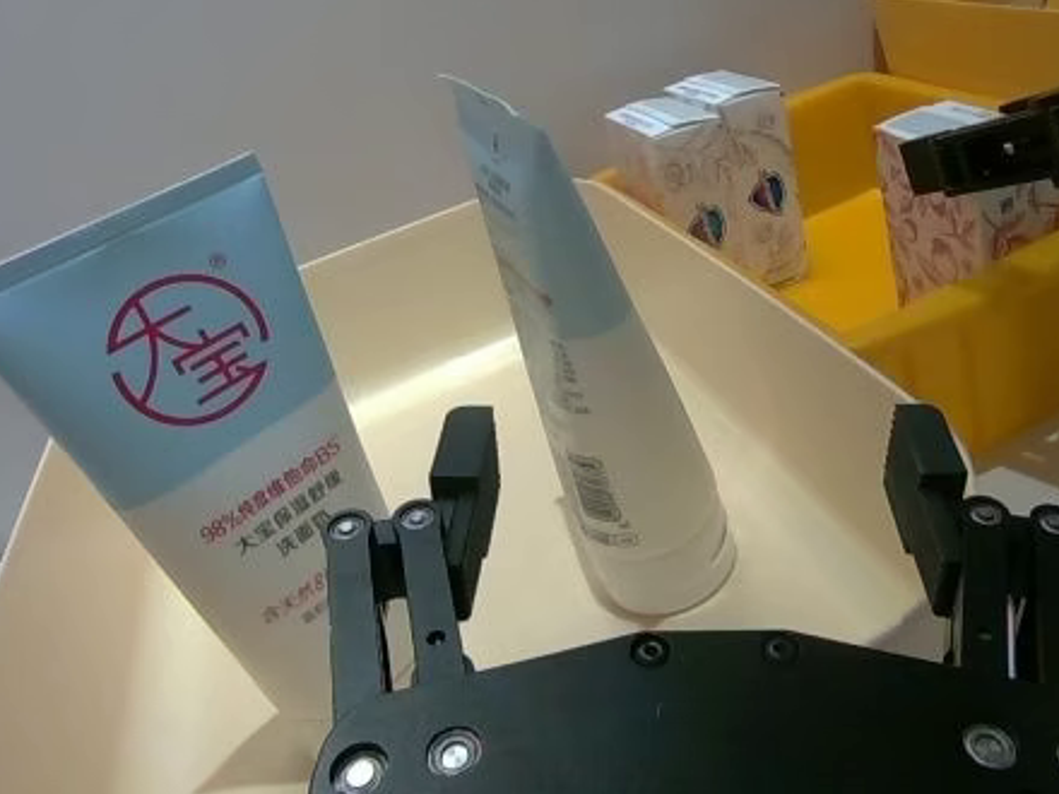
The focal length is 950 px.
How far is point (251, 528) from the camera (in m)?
0.246
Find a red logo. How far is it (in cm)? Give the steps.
Pixel: (186, 333)
Edges: (187, 275), (187, 424)
Apparent size = 424 − 275 = 149 px
Real size ≈ 3.8 cm
Depth = focal length × real size ÷ apparent size = 950 × 3.8 ÷ 149 = 24.2 cm
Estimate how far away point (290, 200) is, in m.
0.450
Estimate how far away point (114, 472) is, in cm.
22.8
